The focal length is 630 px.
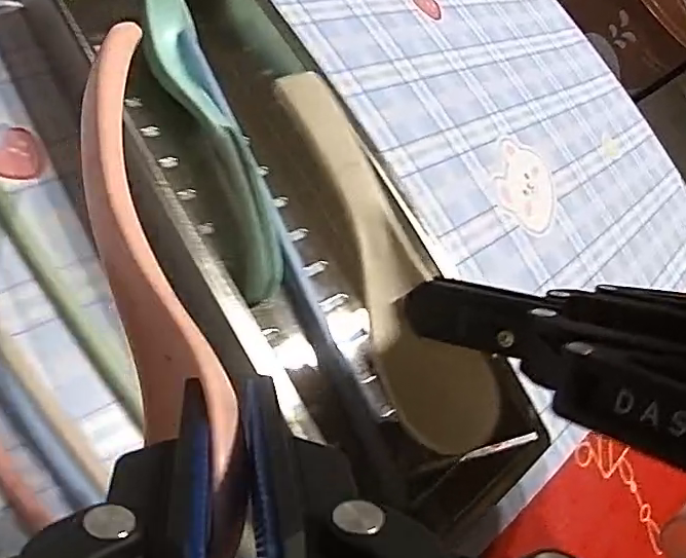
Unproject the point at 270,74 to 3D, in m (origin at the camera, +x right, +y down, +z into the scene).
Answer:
(-0.030, -0.089, 0.264)

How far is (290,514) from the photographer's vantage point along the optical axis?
0.274ft

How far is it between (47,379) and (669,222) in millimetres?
454

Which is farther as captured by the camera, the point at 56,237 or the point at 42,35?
the point at 42,35

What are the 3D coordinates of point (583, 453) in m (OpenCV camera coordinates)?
(0.128, 0.090, 0.306)

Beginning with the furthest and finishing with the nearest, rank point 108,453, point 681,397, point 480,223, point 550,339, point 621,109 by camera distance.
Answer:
point 621,109 → point 480,223 → point 108,453 → point 550,339 → point 681,397

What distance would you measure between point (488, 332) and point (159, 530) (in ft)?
0.429

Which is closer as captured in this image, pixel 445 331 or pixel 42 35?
pixel 445 331

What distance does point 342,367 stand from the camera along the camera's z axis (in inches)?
9.54

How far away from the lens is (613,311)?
203 mm

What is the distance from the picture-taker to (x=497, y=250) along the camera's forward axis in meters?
0.327

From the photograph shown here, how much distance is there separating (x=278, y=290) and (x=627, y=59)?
95.6 centimetres

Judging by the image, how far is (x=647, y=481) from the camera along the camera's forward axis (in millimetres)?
328

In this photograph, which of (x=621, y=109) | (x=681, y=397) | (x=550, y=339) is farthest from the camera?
(x=621, y=109)

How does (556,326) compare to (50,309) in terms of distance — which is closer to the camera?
(556,326)

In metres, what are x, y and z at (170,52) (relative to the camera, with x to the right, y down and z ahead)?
(-0.070, -0.095, 0.246)

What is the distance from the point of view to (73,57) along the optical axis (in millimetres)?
206

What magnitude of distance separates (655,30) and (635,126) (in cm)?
55.2

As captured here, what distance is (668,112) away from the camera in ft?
8.710

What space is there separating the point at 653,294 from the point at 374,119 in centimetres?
16.8

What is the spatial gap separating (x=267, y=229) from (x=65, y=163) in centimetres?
8.2

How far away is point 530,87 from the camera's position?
1.378 ft

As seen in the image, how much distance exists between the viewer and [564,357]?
153mm
